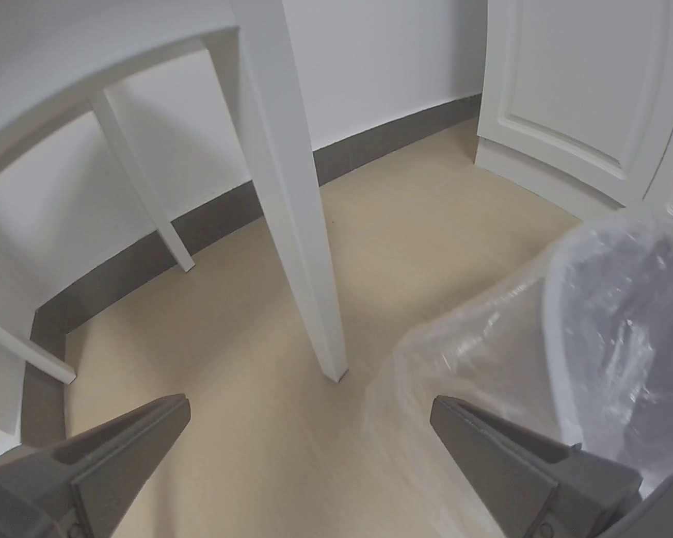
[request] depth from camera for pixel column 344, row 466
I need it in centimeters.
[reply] 25.8 cm
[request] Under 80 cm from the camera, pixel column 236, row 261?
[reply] yes
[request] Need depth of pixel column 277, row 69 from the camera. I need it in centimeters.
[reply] 9.0 cm
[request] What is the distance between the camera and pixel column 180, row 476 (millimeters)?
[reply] 245 mm
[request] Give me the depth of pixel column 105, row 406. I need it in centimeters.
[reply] 30.5 cm
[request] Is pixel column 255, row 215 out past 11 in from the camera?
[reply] yes
